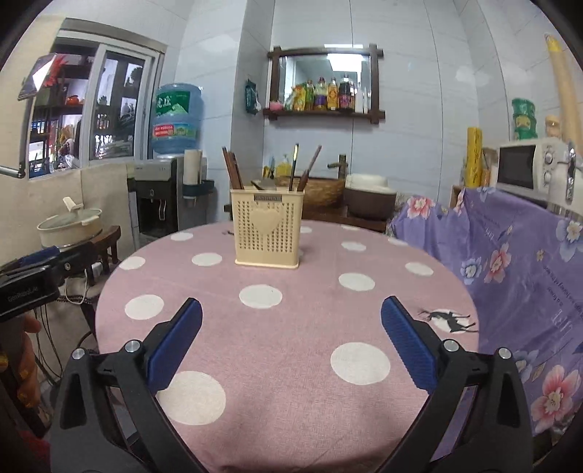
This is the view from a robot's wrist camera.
> the basket at pixel x=266, y=217, width
I need it in centimeters.
13.1
> which is nearer, the basket at pixel x=266, y=217 or the purple flowered cloth at pixel x=468, y=235
basket
> How far would I have to move to get from the purple flowered cloth at pixel x=468, y=235 to the basket at pixel x=266, y=217 in a straight line? I need it in centimeters.
97.1
